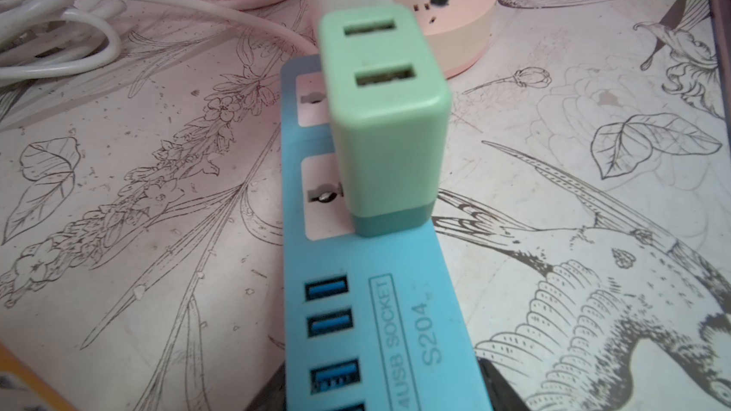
From the wrist camera view, how far is the mint-green two-port USB charger at x=390, y=95 from the fingertips?
~8cm
How far do the arm's fingertips sit from the sky-blue plastic power strip?
~4cm
